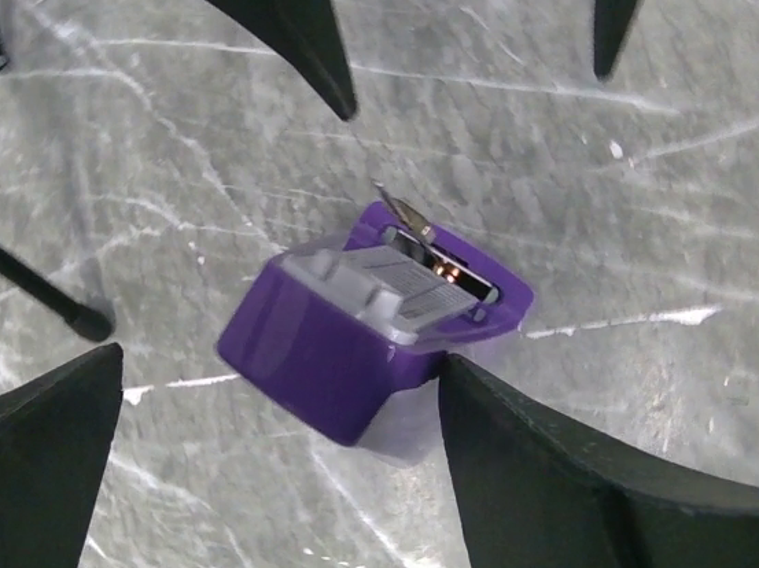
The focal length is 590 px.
If the tripod leg at <88, 321> were pushed straight toward the purple metronome at <358, 308>, which way would it move from the camera's view, left or right? right
To grab the tripod leg at <88, 321>, should the operator jog the gripper to the left or right, as seen in the camera image? left
First claim: the purple metronome at <358, 308> is not nearer the camera than the tripod leg at <88, 321>. Second claim: the tripod leg at <88, 321> is not nearer the camera than the purple metronome at <358, 308>. Which is mistaken, the second claim or the first claim? the first claim
If someone said the purple metronome at <358, 308> is farther from the camera than the tripod leg at <88, 321>, would they be wrong or right? wrong
